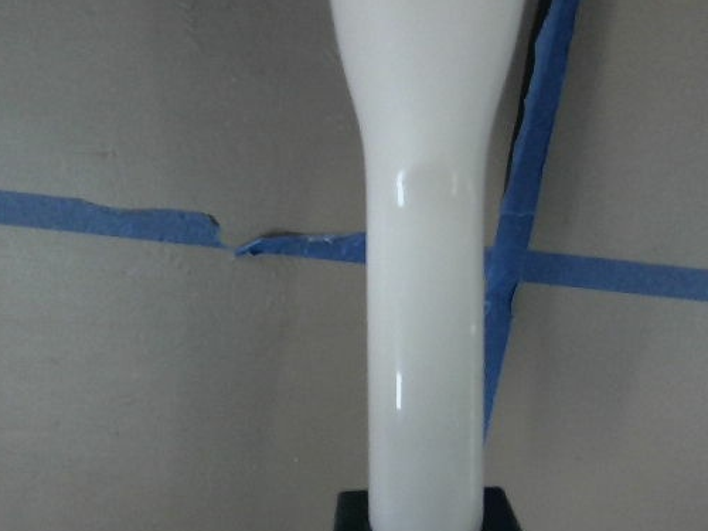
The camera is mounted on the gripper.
> Camera-to-surface at (667,282) range? (in cm)
18.9 centimetres
> Is the surface at (695,418) further back in the scene than the surface at (449,435)? Yes or no?
Yes
> Of the surface at (17,0) and the surface at (221,530), which one is farther from the camera?
The surface at (221,530)
> Between the surface at (695,418) and the surface at (470,295), what's the distance? (in cm)
12.6 centimetres
> Give the depth of the surface at (155,118) relative to the camera. (in cm)
17.8 centimetres
> how far away is the surface at (470,295) from the camera in this shot
(in cm)
12.4 centimetres
> Please give distance of the surface at (221,530) from the surface at (449,435). (in cm)
13.3 centimetres
